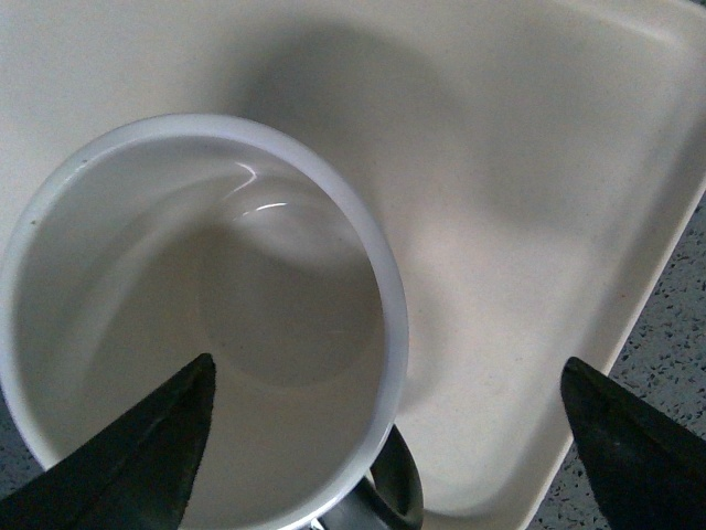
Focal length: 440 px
From the viewpoint of this shot, is the point at [595, 19] under 40 centimeters away?
Answer:
Yes
What's the z-distance of the point at [383, 29] from the camera? Round it.
Answer:
~18 centimeters
The point at [145, 210] is how far from the camera? Round it.
Answer:
~12 centimeters
What's the distance from my viewpoint to the point at [246, 189]? Round it.
Answer:
~17 centimeters
hey which is further back, the point at [642, 253] or the point at [627, 416]
Answer:
The point at [642, 253]
What's the depth to the point at [212, 48]? Round it.
Answer:
~18 centimeters
How long would a straight line from the point at [212, 48] to the point at [595, 19] be? Round it.
Answer:
~15 centimeters
